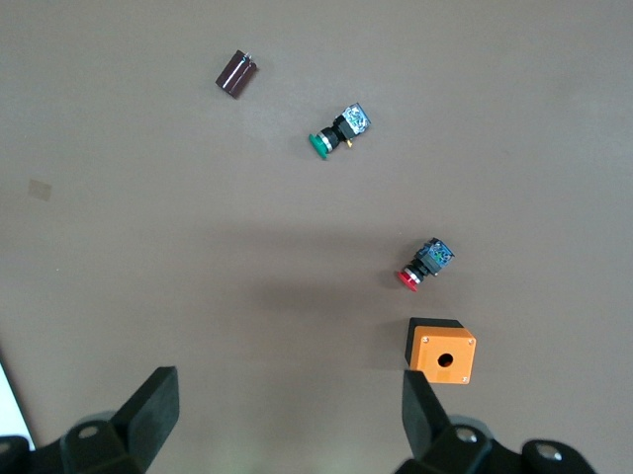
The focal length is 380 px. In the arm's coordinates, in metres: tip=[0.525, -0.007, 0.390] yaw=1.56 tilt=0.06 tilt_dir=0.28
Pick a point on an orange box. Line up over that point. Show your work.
Orange box: pixel (440, 351)
Where the gripper would land: (303, 232)
Offset right in the image ≈ 0.187 m
Offset up in the image ≈ -0.159 m
Image right, in the arm's axes = (cos(yaw), sin(yaw)) = (cos(1.56), sin(1.56)) = (0.011, 1.000)
Image up, in the arm's axes = (-sin(yaw), cos(yaw)) = (-1.000, 0.011)
Move = offset right × image right + offset up × image up = 0.187 × (0.011, 1.000) + (-0.159) × (-1.000, 0.011) = (0.161, 0.185) m
Target = tip + move = (0.525, -0.007) + (0.161, 0.185) = (0.686, 0.178) m
Distance to move = √(0.161² + 0.185²) = 0.245 m
Already lined up (within 0.02 m)? 0.245 ≥ 0.02, so no
